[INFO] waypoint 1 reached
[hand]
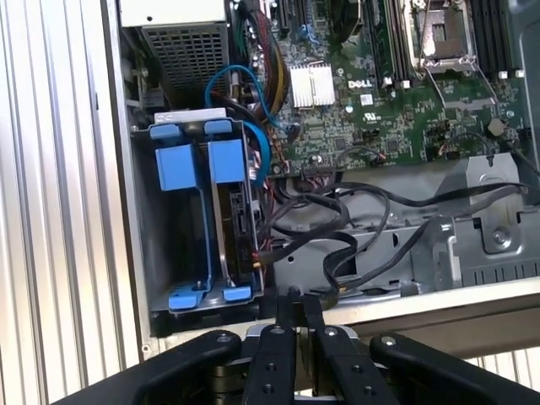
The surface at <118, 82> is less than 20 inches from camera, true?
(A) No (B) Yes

(B)

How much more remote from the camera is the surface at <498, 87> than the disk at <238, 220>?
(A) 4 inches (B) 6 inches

(B)

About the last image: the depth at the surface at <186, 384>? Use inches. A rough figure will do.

4 inches

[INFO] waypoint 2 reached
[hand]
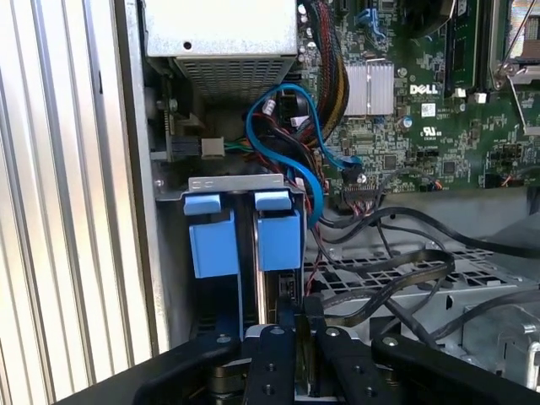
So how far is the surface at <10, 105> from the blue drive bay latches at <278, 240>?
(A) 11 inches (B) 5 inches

(A)

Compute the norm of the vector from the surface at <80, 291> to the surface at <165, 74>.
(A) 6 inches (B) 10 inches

(B)

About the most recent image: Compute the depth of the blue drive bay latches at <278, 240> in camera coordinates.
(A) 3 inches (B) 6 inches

(B)

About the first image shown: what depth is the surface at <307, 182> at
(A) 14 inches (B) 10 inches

(A)

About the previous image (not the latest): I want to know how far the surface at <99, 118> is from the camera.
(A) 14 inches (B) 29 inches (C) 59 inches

(A)

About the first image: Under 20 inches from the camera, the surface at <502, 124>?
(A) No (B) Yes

(B)

